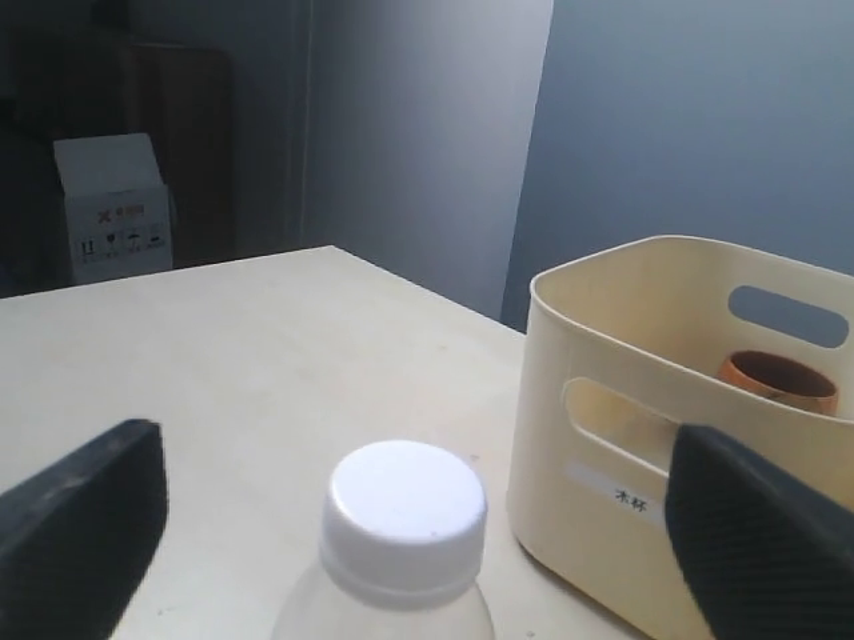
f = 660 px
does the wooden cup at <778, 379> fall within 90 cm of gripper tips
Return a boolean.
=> True
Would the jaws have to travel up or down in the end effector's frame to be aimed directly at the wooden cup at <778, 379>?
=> Down
